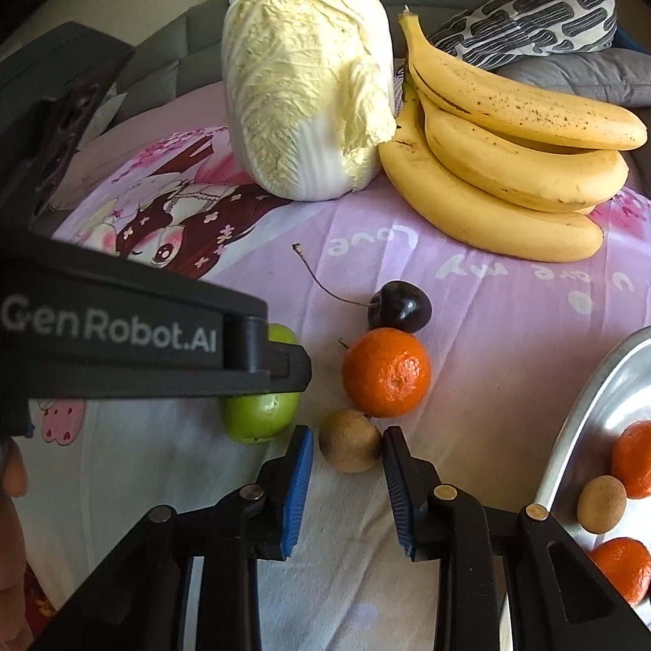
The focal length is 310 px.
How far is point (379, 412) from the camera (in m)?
0.122
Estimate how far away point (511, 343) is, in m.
0.139
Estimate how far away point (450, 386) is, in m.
0.135
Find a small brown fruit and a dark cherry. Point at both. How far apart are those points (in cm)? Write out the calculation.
Small brown fruit: pixel (350, 439), depth ≈ 11.4 cm
Dark cherry: pixel (400, 307), depth ≈ 13.5 cm
Offset in the image plane ≈ 5.8 cm
Depth offset = 13.5 - 11.4 = 2.1 cm
Straight-line distance = sqrt(offset in the image plane^2 + depth offset^2) = sqrt(5.8^2 + 2.1^2) = 6.2 cm
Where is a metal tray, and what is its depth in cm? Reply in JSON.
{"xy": [589, 395], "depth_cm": 9.2}
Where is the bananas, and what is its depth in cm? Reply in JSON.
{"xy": [513, 166], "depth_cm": 12.9}
